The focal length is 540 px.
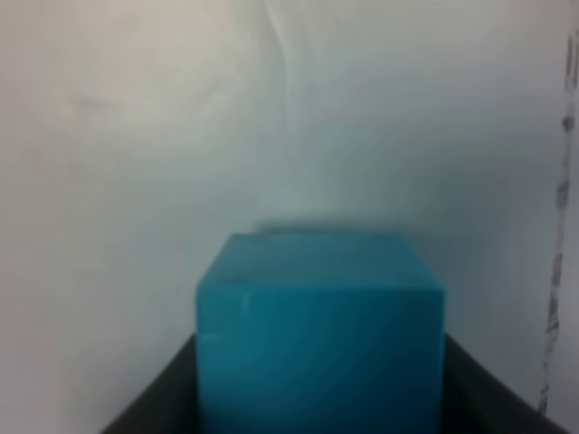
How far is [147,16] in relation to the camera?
130mm

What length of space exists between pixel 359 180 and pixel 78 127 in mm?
71

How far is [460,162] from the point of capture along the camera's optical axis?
140 millimetres

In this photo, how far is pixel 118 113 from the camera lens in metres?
0.133

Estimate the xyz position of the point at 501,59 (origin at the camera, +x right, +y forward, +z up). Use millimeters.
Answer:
(53, 136, 40)

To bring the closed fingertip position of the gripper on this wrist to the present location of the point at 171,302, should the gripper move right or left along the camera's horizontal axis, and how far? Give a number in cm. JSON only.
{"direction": "left", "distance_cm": 3.5}

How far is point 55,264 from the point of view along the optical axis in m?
0.139

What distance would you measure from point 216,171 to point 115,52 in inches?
1.44

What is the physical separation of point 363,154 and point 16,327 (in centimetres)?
10.0

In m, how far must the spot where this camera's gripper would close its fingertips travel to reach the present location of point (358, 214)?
0.042

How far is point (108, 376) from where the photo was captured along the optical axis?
109mm

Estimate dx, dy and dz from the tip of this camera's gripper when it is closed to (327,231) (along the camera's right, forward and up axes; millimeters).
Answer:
(6, 24, 28)

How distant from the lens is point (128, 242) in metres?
0.141

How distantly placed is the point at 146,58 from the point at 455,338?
108 millimetres

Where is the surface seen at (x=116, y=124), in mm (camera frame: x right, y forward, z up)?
(-42, 134, 23)

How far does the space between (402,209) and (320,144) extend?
0.027 m

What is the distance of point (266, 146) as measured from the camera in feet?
0.453

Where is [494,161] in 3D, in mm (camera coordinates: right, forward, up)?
(53, 141, 15)

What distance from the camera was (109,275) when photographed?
14.1 centimetres

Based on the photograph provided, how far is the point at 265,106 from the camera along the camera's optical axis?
0.135 metres
